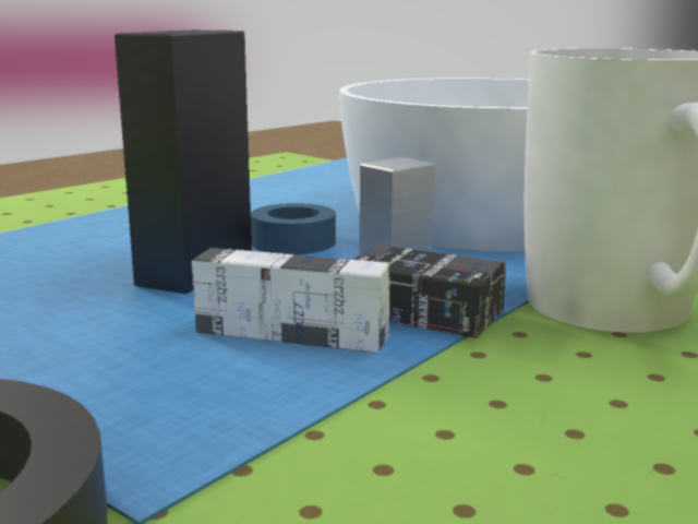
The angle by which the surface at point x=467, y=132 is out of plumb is 6 deg.
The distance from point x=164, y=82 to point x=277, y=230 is 0.124 meters.
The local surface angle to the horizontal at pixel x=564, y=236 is 86 deg.
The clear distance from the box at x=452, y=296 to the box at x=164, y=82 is 0.083 meters.
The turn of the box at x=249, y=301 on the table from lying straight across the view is 15 deg.
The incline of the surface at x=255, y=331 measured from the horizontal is 90 deg.
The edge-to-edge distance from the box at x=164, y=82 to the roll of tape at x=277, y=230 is 0.015 meters.
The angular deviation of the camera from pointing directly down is 73 deg.
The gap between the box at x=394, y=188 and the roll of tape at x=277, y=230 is 0.041 meters.
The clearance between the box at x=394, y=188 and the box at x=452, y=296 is 0.017 meters.
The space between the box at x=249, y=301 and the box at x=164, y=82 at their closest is 0.038 meters.
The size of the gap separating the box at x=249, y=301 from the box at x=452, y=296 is 0.016 meters.
